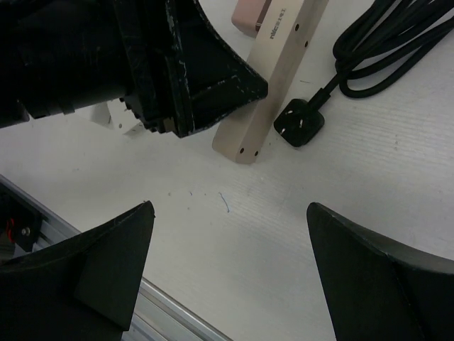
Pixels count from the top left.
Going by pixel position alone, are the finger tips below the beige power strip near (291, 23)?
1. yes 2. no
1
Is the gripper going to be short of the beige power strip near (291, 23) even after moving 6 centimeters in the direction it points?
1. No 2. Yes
2
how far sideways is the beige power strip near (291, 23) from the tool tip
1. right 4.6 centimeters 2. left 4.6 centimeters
1
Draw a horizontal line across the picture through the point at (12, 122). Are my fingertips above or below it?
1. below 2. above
1
